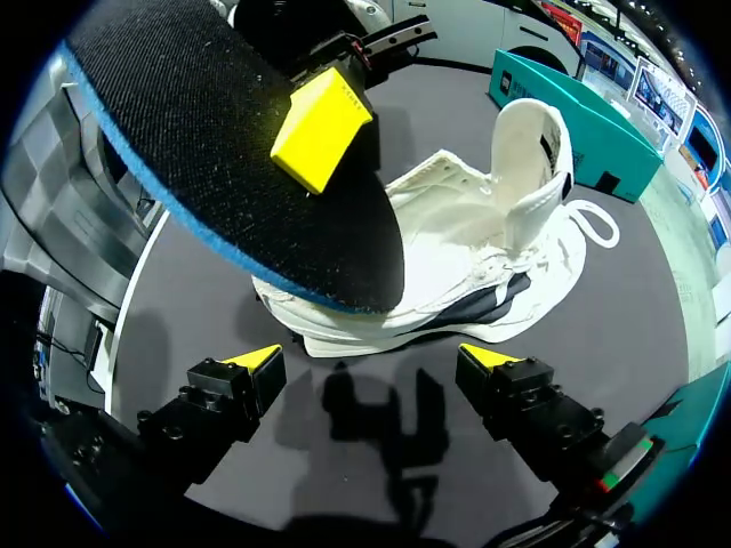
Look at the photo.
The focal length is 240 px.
Operator: what's the real distance the point at 488,215 to the point at 403,198
Robot: 6.2 cm
Operator: So how much further back is the point at 275,453 than the point at 320,160, then?
Robot: 7.4 cm
Operator: Next, the distance between the point at 467,328 and the point at 430,96.
Robot: 50.9 cm
